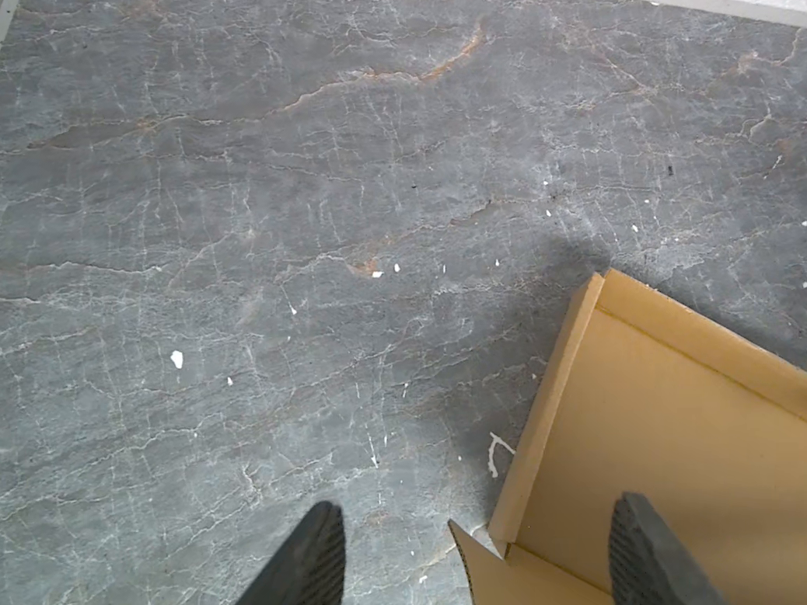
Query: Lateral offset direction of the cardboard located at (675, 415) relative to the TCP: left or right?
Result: Right.
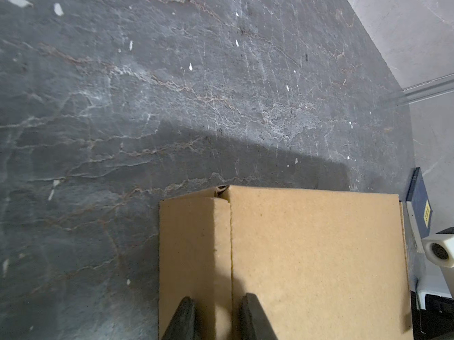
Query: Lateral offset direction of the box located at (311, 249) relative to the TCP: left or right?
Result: Right.
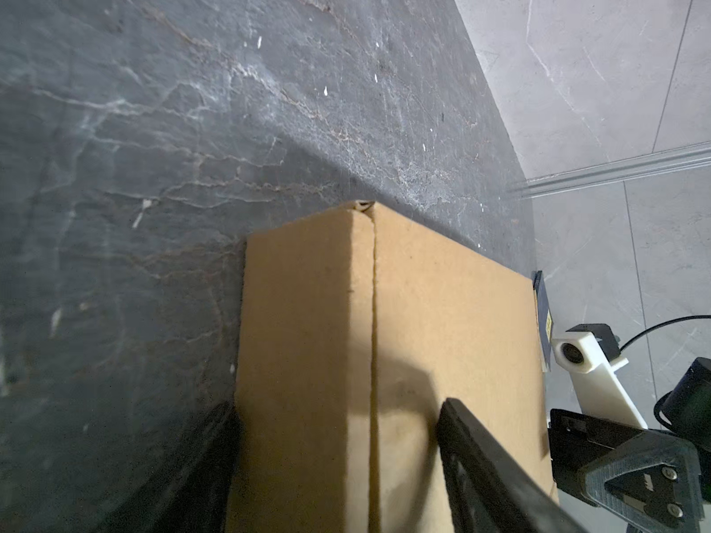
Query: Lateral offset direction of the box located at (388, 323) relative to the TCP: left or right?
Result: Right.
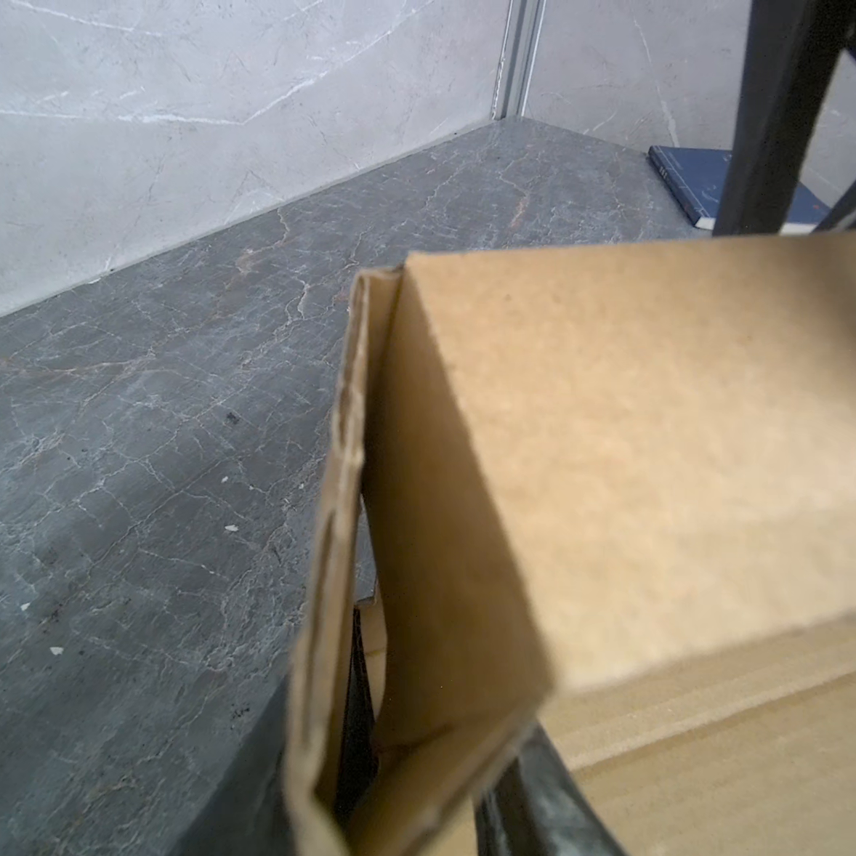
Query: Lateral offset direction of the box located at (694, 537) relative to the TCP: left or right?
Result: Right.
